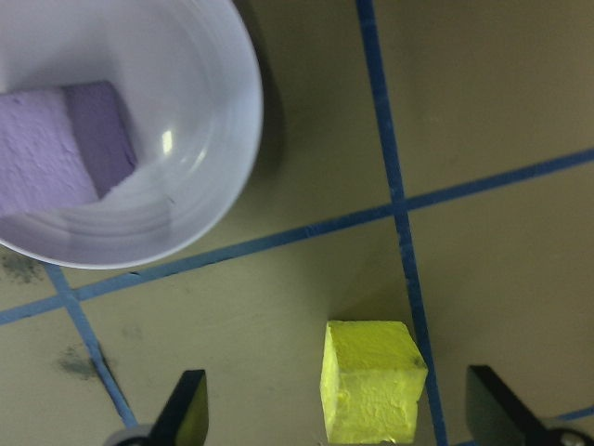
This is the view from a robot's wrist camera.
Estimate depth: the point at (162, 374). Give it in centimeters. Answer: Close to 32.8 cm.
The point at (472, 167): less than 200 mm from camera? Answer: no
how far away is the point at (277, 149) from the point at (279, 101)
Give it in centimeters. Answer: Around 3.0 cm, point to point.
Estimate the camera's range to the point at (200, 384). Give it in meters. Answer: Around 0.133 m.
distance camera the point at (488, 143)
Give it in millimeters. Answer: 289 mm from the camera.
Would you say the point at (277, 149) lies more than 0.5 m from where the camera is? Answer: no
